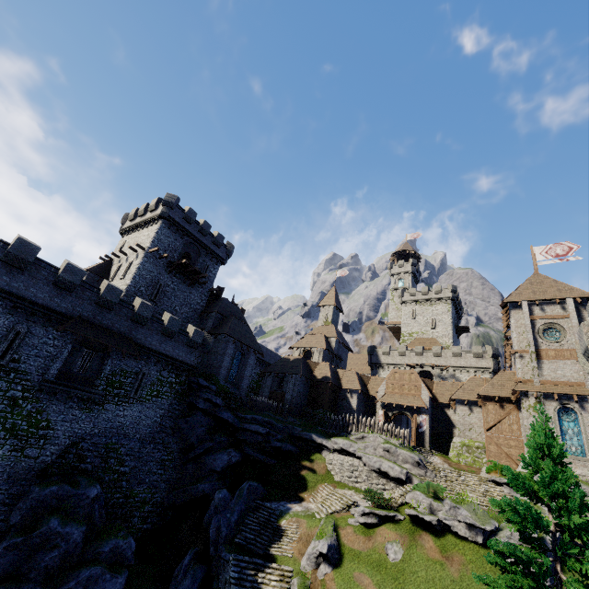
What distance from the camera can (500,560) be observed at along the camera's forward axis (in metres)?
9.83

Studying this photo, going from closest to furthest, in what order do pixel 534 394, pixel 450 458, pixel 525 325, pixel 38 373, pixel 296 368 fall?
pixel 38 373 < pixel 534 394 < pixel 525 325 < pixel 450 458 < pixel 296 368

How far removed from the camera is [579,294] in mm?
27688

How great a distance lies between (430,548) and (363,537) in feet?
13.9

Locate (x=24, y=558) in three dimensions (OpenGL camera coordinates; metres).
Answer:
(-14.93, -14.58, -16.28)

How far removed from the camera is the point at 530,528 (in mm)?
9969

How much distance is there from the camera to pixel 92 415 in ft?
73.9

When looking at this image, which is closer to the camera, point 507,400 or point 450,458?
point 507,400

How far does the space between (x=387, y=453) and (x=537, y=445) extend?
19.5 meters

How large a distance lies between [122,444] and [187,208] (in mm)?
26759

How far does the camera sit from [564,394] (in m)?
24.8

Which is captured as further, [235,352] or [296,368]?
[296,368]

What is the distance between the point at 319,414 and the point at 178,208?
3173cm

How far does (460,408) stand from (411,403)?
5.21 metres

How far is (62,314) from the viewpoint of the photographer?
21.2 metres

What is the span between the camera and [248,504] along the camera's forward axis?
2428 centimetres

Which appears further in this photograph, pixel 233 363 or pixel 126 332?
pixel 233 363

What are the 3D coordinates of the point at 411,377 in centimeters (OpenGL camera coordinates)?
(1520, -1079, -3816)

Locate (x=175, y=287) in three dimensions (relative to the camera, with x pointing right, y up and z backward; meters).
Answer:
(-14.39, 0.83, -35.56)

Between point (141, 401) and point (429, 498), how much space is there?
23.7 metres

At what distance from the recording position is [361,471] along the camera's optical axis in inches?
1117

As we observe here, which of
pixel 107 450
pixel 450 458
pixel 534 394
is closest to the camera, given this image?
pixel 107 450

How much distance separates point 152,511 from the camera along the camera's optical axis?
24453mm
